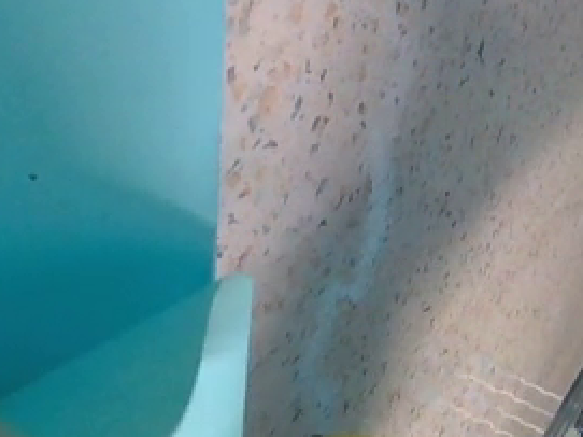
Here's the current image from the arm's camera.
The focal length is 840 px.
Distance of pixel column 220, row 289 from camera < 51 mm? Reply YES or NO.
NO
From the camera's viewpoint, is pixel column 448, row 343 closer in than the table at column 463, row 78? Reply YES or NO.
NO
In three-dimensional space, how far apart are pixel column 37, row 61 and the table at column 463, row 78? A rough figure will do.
approx. 128 mm
